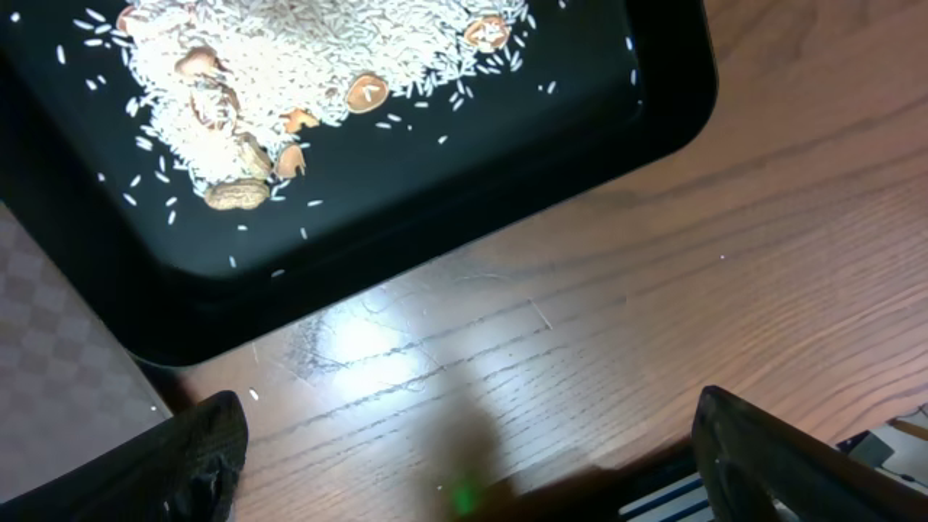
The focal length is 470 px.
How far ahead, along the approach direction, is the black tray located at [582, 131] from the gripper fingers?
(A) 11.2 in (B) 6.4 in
B
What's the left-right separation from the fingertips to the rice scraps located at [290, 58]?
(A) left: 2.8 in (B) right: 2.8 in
A
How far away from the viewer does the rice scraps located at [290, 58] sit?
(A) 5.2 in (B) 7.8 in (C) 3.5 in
B
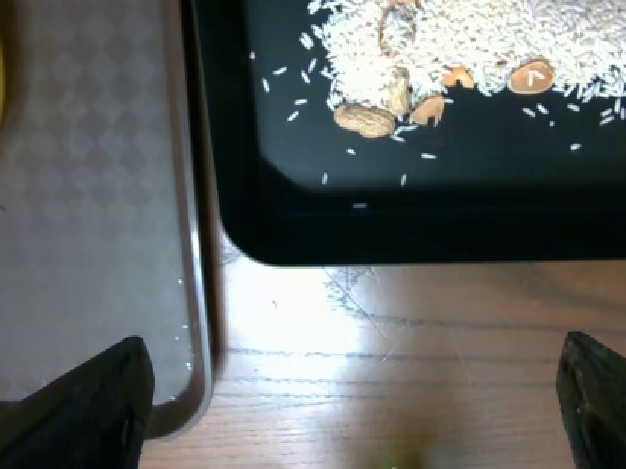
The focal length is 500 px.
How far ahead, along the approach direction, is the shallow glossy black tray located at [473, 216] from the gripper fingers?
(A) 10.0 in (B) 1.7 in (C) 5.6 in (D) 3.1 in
C
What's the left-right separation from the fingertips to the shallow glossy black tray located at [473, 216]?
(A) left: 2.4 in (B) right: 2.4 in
B
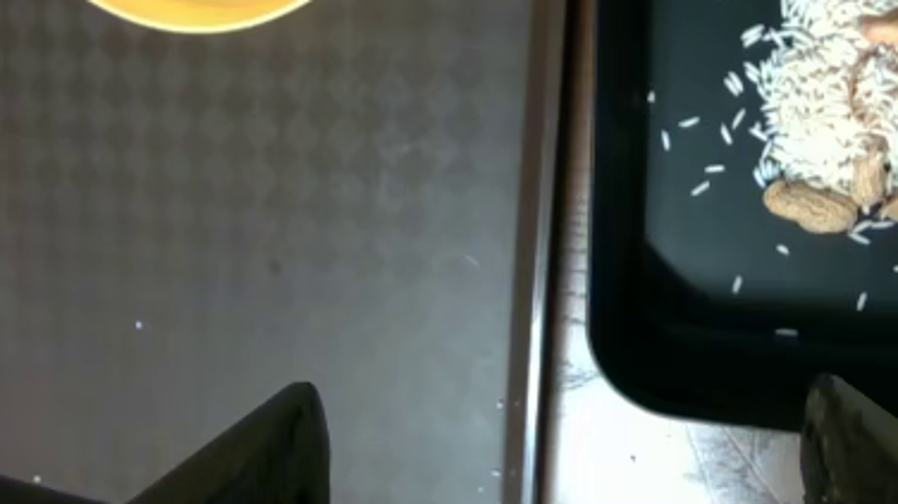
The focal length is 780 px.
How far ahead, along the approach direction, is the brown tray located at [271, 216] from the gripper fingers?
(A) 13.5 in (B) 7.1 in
B
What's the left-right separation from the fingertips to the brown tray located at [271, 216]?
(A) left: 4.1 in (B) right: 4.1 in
A
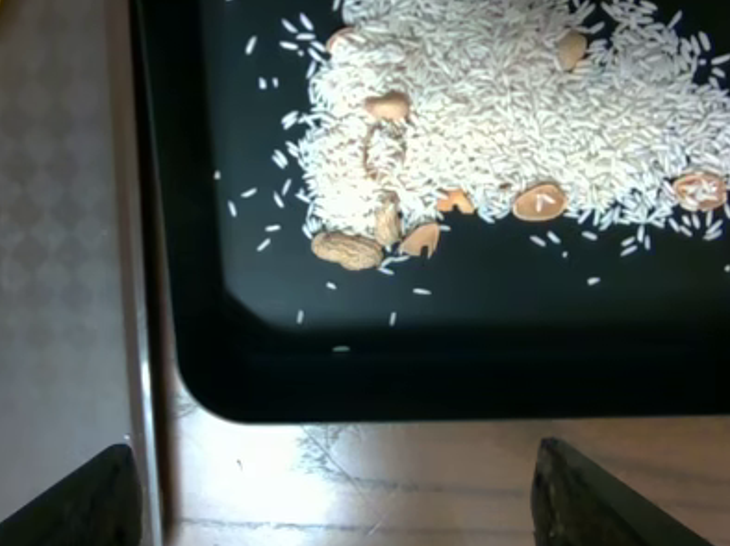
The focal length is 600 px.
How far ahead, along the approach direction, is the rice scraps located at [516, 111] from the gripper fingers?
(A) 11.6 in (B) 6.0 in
B
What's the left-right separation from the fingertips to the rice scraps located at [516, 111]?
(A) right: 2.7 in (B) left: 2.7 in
A
